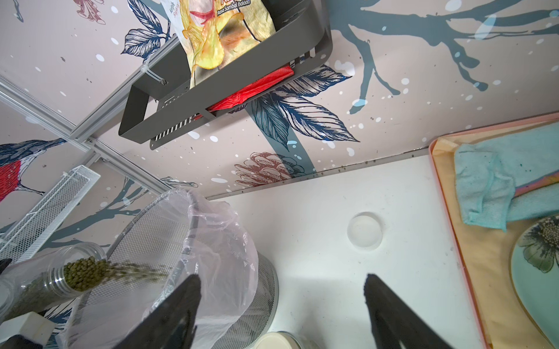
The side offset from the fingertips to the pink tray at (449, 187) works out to 31.9 cm right.
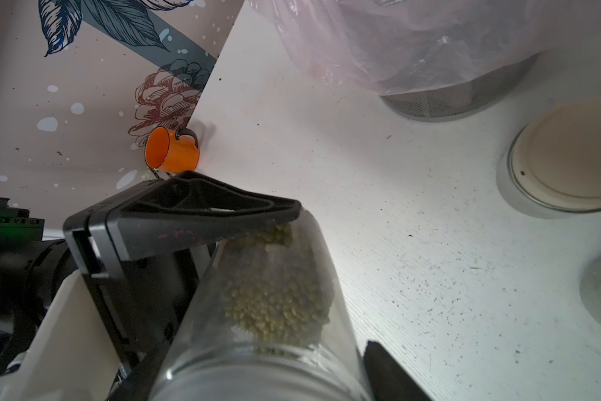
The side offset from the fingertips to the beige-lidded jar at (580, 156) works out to 23.5 cm right.
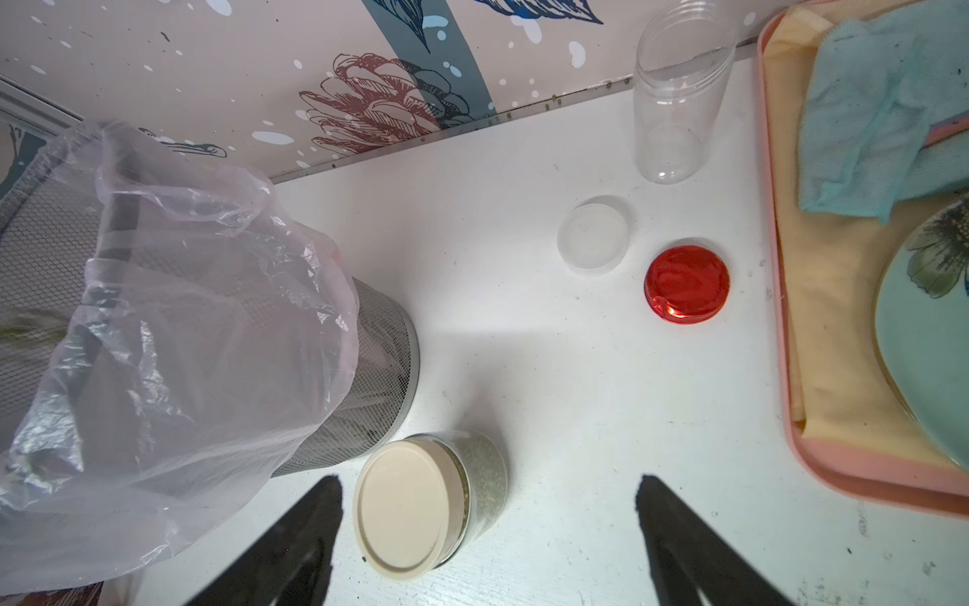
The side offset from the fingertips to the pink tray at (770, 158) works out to 24.2 cm right.
